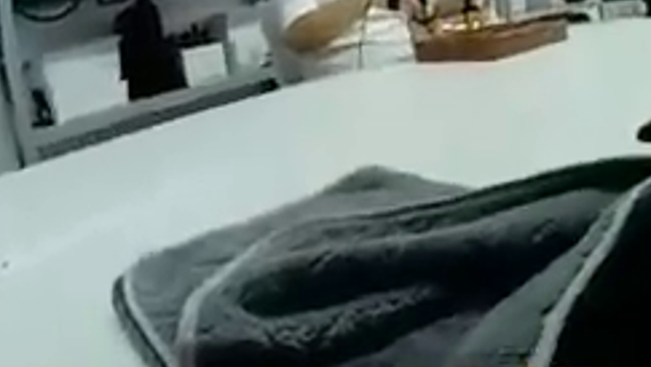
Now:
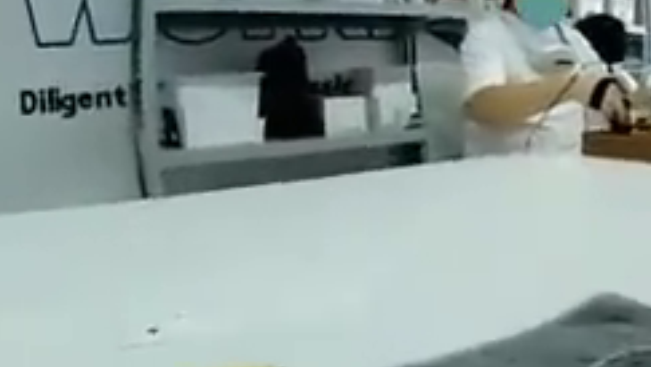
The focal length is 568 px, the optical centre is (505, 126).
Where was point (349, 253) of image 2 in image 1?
[173, 176]
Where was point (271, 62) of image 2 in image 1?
[127, 24]
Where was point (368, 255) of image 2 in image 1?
[188, 175]
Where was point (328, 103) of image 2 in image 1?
[186, 54]
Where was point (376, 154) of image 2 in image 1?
[231, 94]
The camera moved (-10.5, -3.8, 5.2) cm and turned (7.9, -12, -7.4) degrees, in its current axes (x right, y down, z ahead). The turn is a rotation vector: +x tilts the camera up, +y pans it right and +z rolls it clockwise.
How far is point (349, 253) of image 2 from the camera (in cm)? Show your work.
In image 1: (173, 176)
Lens distortion: too large to triangulate
Depth by eye ≈ 61.3 cm
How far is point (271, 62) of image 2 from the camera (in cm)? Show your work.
In image 1: (127, 24)
Lens distortion: too large to triangulate
Depth by eye ≈ 241.2 cm
